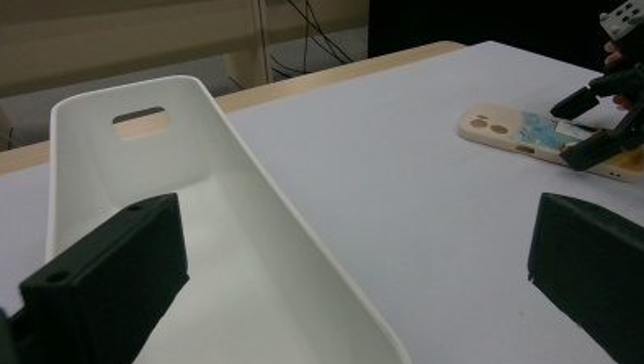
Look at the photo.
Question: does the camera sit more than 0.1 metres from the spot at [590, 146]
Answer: yes

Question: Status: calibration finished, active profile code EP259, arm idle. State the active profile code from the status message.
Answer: EP259

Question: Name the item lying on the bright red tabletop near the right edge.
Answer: The tabletop is white, not red; a phone case lies there.

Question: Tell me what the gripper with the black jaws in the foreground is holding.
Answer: The gripper in the foreground isn't holding anything.

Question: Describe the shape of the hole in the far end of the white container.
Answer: It is a rectangle with rounded corners.

